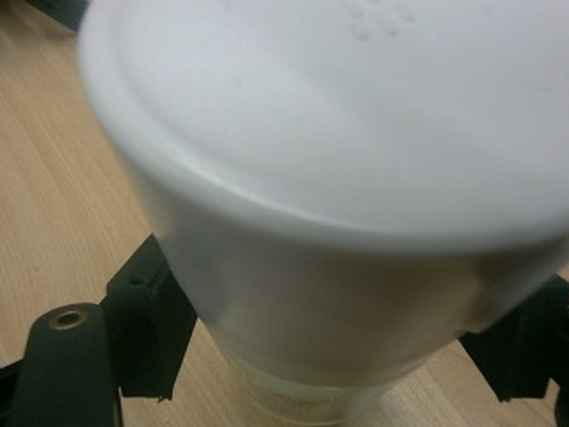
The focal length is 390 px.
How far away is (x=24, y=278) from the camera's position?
0.175 m

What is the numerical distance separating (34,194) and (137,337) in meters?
0.170

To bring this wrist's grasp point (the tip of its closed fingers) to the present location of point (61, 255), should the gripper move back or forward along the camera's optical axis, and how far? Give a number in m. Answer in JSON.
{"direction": "forward", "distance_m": 0.069}

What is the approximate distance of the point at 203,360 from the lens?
0.504ft

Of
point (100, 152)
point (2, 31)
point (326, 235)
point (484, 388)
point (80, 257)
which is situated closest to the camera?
point (326, 235)

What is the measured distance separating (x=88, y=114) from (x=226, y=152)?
234mm

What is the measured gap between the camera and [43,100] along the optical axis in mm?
243

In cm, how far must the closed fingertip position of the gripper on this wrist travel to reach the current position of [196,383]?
8.1

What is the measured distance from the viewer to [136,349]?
7.2 cm

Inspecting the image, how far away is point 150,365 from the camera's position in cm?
7.3

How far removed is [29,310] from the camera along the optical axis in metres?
0.166

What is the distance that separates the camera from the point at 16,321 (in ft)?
0.538

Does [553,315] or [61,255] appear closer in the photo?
[553,315]

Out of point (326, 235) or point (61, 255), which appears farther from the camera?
point (61, 255)

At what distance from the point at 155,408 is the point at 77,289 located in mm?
65

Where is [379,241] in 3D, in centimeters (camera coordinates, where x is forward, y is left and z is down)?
(3.6, -0.9, 0.3)

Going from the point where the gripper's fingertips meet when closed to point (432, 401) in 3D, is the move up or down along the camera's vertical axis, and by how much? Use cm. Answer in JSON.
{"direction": "down", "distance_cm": 6.2}

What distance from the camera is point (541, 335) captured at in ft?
0.230

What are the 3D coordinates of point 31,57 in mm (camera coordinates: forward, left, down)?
(269, 177, -109)

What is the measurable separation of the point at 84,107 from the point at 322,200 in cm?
24.8

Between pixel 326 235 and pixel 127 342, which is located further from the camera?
pixel 127 342

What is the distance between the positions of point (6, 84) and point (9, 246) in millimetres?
131

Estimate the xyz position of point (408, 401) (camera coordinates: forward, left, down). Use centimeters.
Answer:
(14.4, -4.6, 7.0)

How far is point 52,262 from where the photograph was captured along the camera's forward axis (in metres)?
0.179

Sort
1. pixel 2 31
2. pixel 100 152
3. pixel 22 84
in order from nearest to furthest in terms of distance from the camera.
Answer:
pixel 100 152 → pixel 22 84 → pixel 2 31

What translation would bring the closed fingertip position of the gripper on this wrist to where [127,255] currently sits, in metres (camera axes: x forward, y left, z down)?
(0.068, 0.083, 0.011)

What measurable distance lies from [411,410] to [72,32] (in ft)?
1.073
